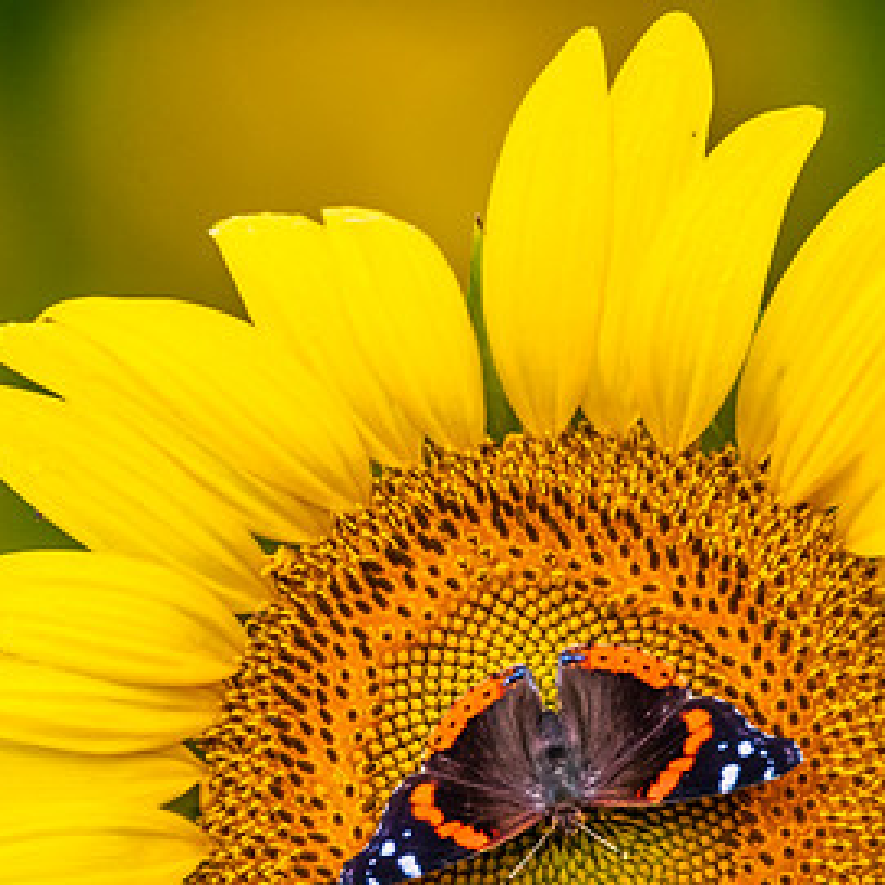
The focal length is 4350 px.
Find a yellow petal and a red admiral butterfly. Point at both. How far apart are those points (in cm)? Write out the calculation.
Yellow petal: pixel (644, 187), depth ≈ 56.3 cm
Red admiral butterfly: pixel (563, 762), depth ≈ 54.2 cm
Offset in the image plane ≈ 7.5 cm
Depth offset = 56.3 − 54.2 = 2.1 cm
Distance = √(offset in the image plane² + depth offset²) = √(7.5² + 2.1²) = 7.8 cm
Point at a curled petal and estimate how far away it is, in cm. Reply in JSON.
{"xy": [550, 240], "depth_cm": 56.1}
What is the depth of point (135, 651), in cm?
57.1
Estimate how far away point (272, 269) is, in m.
0.57
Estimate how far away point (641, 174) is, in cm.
56.2
